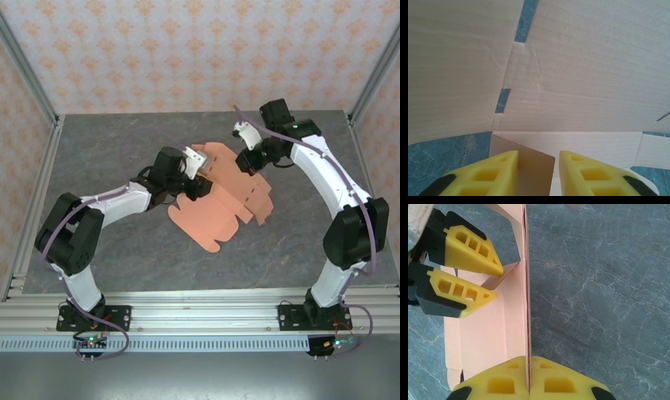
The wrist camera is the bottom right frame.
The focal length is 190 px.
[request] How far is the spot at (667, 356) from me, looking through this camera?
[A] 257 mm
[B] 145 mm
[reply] A
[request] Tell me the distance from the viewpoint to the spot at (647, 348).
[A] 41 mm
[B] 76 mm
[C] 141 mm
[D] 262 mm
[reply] D
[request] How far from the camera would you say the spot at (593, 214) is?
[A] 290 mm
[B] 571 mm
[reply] A
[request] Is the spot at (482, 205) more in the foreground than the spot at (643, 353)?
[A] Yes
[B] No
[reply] B
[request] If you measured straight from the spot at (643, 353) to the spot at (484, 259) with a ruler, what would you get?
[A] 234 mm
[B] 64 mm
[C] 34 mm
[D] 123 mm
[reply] A
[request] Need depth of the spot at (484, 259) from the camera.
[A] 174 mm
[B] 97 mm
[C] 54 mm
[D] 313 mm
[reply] A
